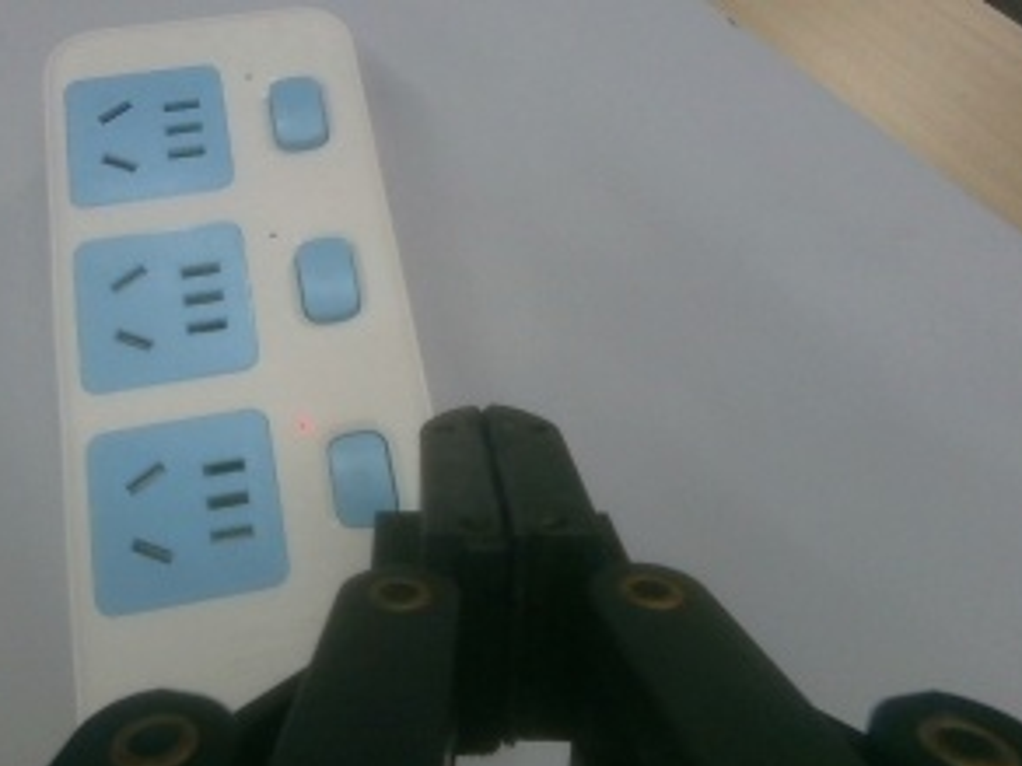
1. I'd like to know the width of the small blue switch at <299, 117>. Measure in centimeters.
1.2
